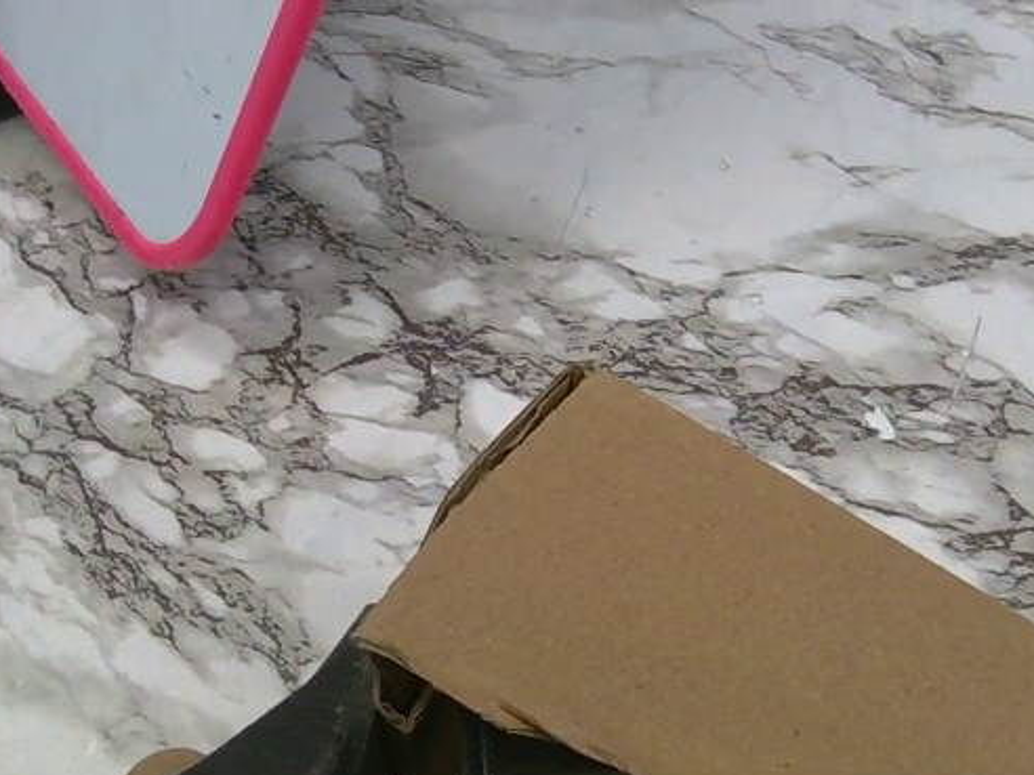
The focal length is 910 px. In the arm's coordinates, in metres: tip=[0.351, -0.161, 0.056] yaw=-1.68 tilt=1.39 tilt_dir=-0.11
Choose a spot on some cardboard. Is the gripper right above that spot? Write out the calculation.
Cardboard: pixel (648, 603)
Spot straight below the gripper: (445, 713)
Error right in the picture ≈ 0.027 m
Error up in the picture ≈ -0.017 m, ignoring height (the point only appears above the landing spot because of the viewpoint)
Picture right, in the arm's axes = (cos(yaw), sin(yaw)) = (cos(-1.68), sin(-1.68)) = (-0.109, -0.994)
Picture up, in the arm's axes = (-sin(yaw), cos(yaw)) = (0.994, -0.109)
Move = error right × picture right + error up × picture up = 0.027 × (-0.109, -0.994) + (-0.017) × (0.994, -0.109) = (-0.020, -0.025) m
Target = tip + move = (0.351, -0.161) + (-0.020, -0.025) = (0.331, -0.186) m
Distance to move = √((-0.020)² + (-0.025)²) = 0.032 m
Lined up (within 0.02 m)? 0.032 ≥ 0.02, so no
